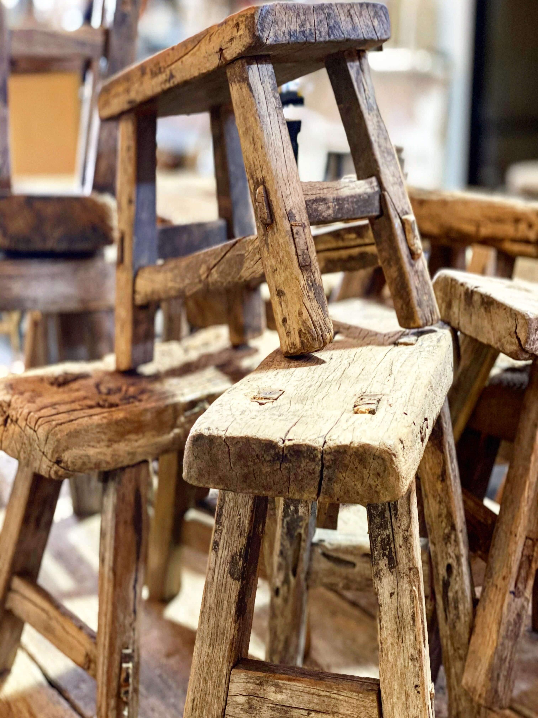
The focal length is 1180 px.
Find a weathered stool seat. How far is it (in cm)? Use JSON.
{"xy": [328, 420], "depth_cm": 109.3}
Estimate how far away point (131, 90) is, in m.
1.430
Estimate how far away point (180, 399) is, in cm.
145.1
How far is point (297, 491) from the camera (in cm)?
105.9
